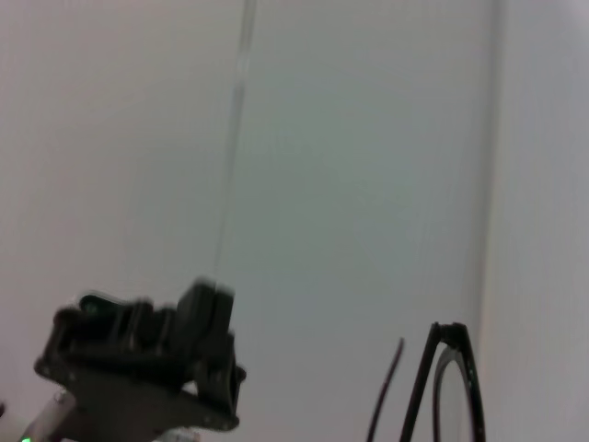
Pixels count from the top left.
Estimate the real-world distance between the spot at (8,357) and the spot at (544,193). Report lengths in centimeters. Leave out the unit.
68.1
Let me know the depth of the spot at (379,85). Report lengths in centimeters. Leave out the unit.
77.8
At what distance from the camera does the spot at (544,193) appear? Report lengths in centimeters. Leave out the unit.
71.6
